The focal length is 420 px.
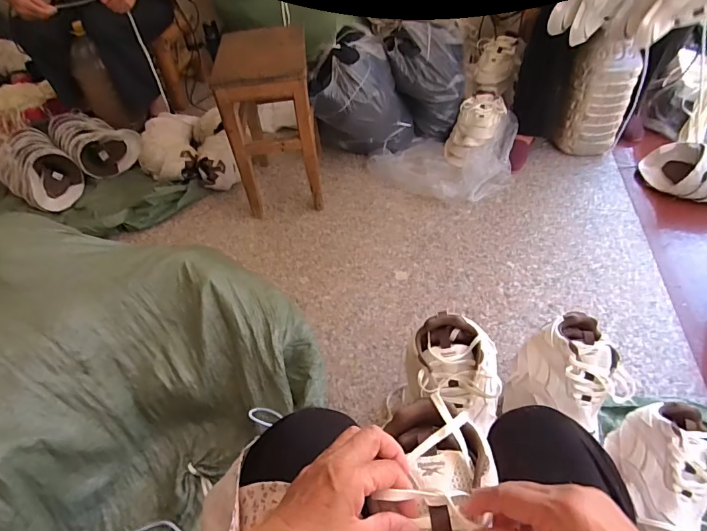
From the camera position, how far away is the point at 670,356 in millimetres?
904

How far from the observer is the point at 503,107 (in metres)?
1.382

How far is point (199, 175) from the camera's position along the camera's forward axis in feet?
4.394

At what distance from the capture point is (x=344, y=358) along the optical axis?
935mm

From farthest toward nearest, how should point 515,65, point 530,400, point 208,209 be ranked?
1. point 515,65
2. point 208,209
3. point 530,400

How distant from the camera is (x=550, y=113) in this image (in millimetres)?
1413

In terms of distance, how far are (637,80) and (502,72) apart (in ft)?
1.362

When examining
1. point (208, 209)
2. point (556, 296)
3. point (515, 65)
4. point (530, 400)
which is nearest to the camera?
point (530, 400)

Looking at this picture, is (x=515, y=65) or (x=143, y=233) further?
(x=515, y=65)

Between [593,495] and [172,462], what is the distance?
74.7cm

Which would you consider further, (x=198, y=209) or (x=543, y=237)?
(x=198, y=209)

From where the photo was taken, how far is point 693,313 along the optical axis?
3.329 ft

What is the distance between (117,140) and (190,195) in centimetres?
34.9

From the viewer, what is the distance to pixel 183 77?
1718mm

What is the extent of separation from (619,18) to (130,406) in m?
1.383

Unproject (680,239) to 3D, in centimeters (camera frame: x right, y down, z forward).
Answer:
(89.2, -7.0, 115.0)

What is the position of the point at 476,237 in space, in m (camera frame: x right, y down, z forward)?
(0.343, -0.079, 1.172)

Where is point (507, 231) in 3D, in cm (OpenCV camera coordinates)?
(43.1, -9.4, 118.0)

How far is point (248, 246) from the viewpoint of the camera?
1.197 m

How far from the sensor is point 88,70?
1456 millimetres

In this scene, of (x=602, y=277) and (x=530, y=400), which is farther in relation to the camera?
(x=602, y=277)

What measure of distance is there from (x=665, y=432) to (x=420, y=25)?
128.5cm

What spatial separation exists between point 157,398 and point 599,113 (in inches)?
56.47
